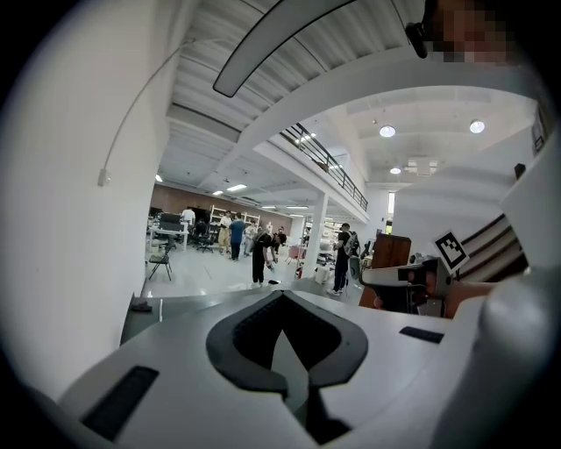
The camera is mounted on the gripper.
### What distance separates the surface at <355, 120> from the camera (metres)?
That's 3.935 m.

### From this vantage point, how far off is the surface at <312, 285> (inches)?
The surface at <312, 285> sits about 118.9 in away.

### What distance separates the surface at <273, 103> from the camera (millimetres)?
1217 mm, roughly.

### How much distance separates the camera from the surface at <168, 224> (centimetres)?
Depth: 350.5 cm.

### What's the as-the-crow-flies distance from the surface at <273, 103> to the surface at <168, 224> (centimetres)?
Just about 441.0 cm.

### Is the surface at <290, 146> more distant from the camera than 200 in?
No.

